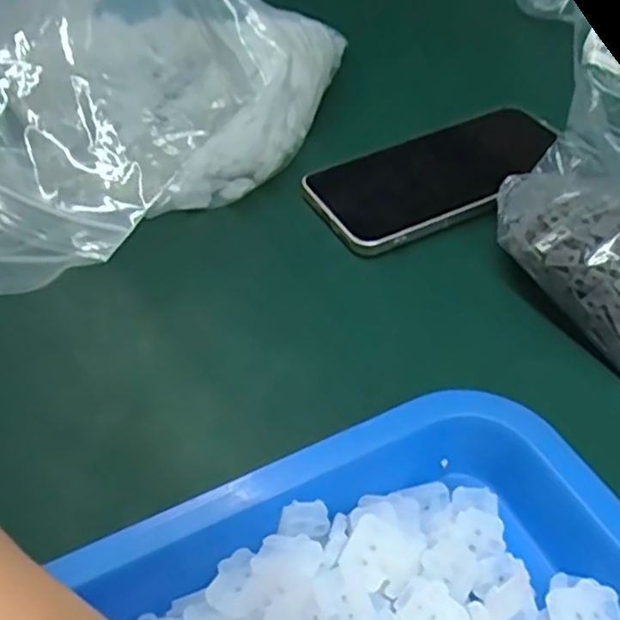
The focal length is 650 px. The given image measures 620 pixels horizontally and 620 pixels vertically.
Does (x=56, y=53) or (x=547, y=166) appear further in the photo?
(x=547, y=166)

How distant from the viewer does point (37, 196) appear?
226mm

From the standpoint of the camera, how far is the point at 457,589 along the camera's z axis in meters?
0.205

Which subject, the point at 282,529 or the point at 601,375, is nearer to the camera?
the point at 282,529

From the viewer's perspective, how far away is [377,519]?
0.214m

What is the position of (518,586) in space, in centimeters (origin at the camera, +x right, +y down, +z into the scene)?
(6.6, 8.7, 20.7)

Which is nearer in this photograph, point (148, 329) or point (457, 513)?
point (457, 513)

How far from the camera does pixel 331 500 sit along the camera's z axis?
0.228 m

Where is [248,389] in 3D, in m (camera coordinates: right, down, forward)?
(-0.027, 0.035, 0.286)

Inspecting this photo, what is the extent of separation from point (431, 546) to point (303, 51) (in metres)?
0.298

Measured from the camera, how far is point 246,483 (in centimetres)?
22.1

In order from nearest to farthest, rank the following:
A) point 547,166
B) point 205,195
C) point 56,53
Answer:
point 56,53 < point 547,166 < point 205,195

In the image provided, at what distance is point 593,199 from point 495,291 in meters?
0.065

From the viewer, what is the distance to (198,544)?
21.1cm

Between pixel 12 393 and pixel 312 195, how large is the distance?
0.183 metres

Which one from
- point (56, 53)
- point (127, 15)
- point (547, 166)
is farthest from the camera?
point (127, 15)

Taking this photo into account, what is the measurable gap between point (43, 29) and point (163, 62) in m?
0.202

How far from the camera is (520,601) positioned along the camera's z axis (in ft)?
0.671

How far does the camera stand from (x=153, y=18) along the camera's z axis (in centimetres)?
46.5

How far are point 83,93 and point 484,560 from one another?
22.0 cm

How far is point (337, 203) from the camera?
35.3 centimetres

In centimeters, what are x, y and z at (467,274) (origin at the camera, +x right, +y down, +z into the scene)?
(8.0, -1.8, 33.2)

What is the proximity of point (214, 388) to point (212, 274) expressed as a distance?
7.3cm
